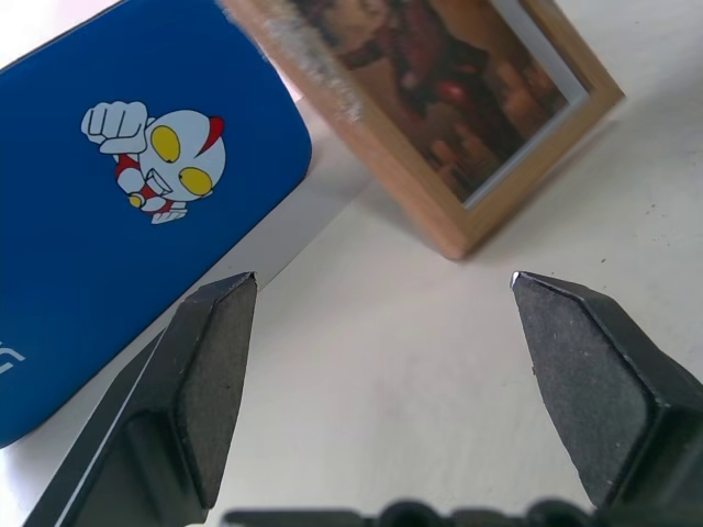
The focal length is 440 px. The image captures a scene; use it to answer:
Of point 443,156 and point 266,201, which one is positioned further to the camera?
point 266,201

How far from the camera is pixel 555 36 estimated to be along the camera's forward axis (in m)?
0.200

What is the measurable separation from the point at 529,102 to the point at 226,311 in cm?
17.7

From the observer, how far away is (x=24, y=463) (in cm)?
24.1

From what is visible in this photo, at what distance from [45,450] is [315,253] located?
190 mm

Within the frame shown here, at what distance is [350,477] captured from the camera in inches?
5.45

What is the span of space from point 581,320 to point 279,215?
0.894 ft

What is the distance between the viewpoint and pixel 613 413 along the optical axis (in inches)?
2.71

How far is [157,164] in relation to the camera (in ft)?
0.864

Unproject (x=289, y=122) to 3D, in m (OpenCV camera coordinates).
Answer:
(-0.045, -0.103, 0.313)

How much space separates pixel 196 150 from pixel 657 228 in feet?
0.816

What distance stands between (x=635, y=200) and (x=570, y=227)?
0.026m

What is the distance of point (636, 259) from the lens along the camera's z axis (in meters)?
0.148

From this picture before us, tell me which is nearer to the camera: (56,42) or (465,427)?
(465,427)

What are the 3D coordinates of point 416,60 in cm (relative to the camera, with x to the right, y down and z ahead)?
(2.8, -8.8, 18.5)

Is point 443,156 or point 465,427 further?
point 443,156

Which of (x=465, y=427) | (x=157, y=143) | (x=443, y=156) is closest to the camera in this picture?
(x=465, y=427)

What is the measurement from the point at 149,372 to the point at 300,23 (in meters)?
0.156

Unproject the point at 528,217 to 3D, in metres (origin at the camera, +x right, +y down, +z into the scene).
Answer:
(0.079, -0.021, 0.192)

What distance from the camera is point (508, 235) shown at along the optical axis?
18.9cm

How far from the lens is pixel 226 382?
8.1cm

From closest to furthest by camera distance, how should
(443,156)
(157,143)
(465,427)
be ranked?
(465,427), (443,156), (157,143)

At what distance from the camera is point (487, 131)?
0.629ft
